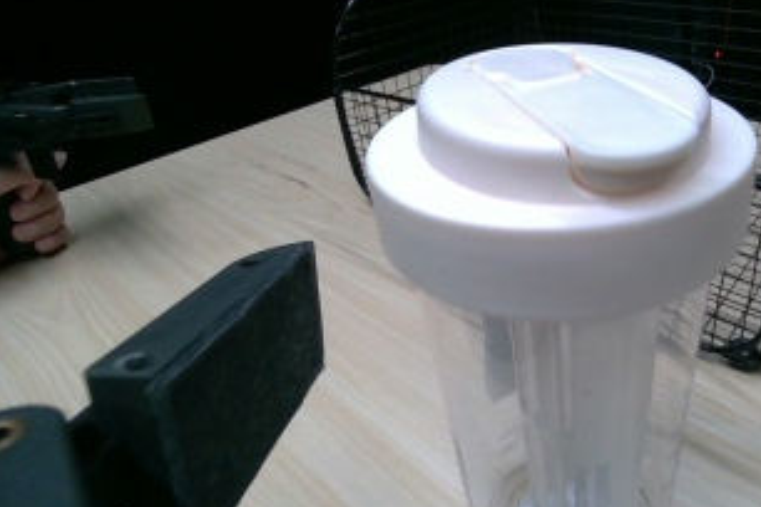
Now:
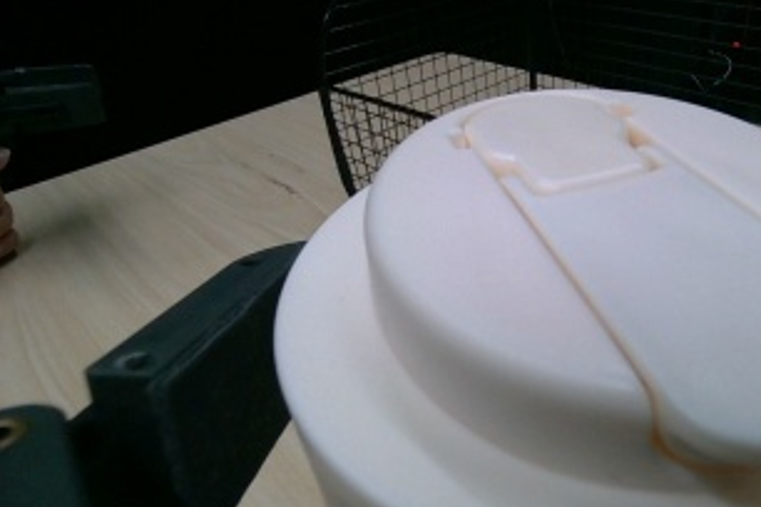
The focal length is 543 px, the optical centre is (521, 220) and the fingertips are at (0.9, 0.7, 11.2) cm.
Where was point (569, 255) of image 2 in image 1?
[531, 108]
